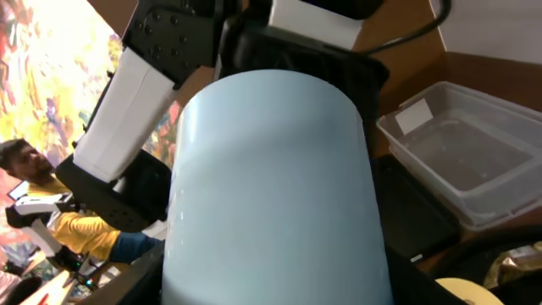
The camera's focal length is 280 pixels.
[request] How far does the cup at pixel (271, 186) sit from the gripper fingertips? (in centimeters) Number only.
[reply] 3.8
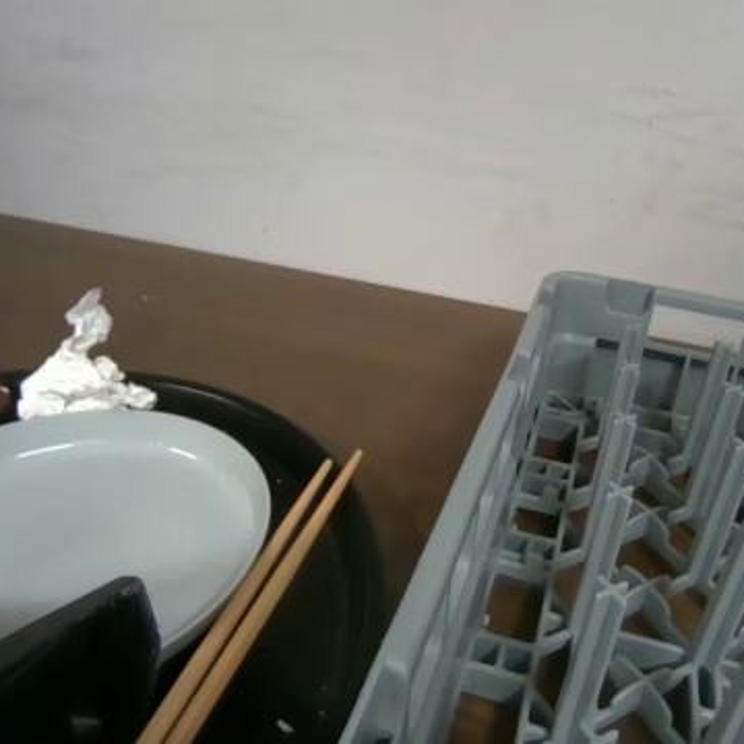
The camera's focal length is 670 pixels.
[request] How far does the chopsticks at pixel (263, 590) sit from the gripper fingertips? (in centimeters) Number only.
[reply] 22.1
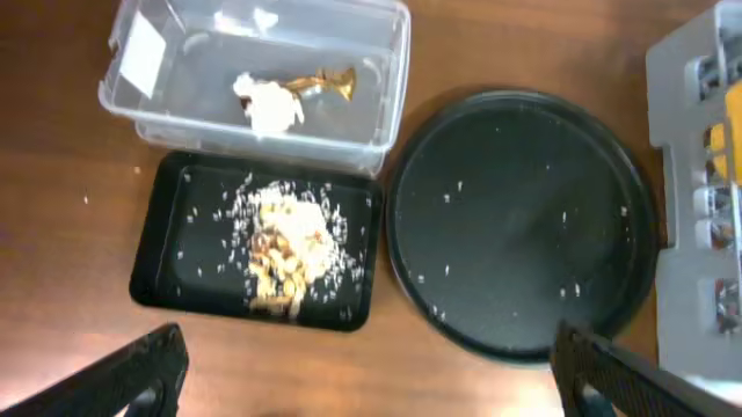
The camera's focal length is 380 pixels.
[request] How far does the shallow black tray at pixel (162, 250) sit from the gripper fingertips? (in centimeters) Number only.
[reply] 44.3
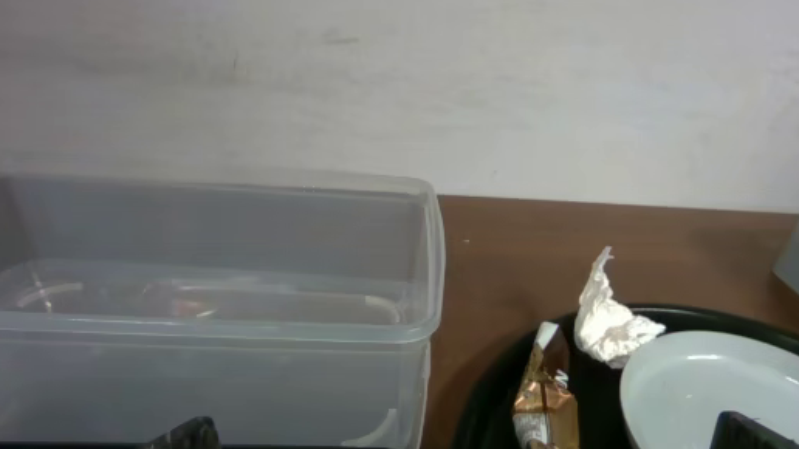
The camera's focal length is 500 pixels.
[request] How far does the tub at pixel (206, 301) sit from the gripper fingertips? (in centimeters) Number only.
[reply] 36.0
